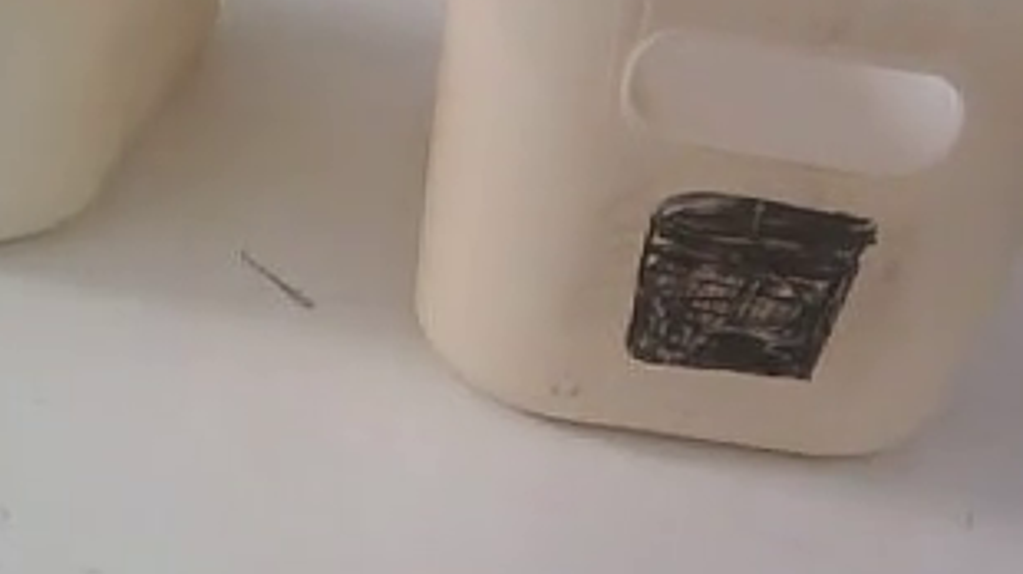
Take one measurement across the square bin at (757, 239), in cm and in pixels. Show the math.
Physical size ≈ 15.4 cm
Edges: (449, 4), (1013, 253)
Size in the image = sqrt((1013 - 449)^2 + (253 - 4)^2) = 617 px
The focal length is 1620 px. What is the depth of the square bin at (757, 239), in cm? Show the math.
Distance from the camera = focal length * physical size / size in the image = 1620 * 15.4 / 617 = 40.4 cm
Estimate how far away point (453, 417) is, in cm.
46.2
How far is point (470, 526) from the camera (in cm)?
42.2
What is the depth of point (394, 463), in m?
0.440
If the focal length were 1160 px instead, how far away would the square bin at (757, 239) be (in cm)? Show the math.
Distance from the camera = focal length * physical size / size in the image = 1160 * 15.4 / 617 = 29.0 cm
